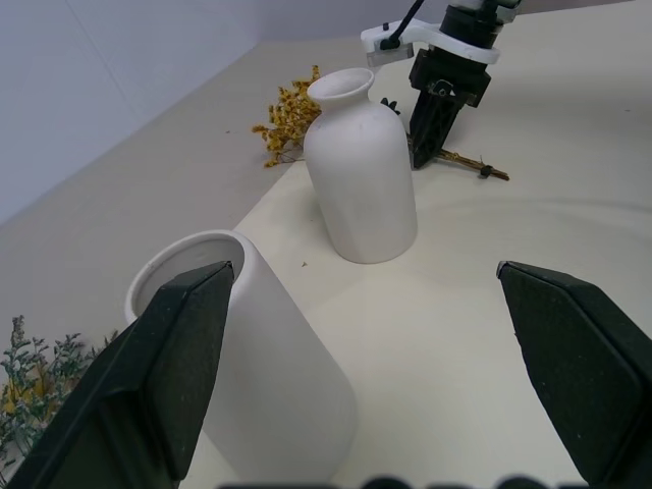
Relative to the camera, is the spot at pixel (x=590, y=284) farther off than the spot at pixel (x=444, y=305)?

No

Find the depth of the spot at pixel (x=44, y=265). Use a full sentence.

In camera coordinates, the spot at pixel (x=44, y=265) has a depth of 45 cm.

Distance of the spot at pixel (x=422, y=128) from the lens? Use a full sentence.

Seen from the camera, the spot at pixel (x=422, y=128) lies at a depth of 38 cm.

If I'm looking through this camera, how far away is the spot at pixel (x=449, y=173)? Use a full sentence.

The spot at pixel (x=449, y=173) has a depth from the camera of 38 cm.

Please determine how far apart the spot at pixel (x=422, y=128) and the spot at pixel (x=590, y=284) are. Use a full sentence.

The spot at pixel (x=422, y=128) and the spot at pixel (x=590, y=284) are 33 cm apart.

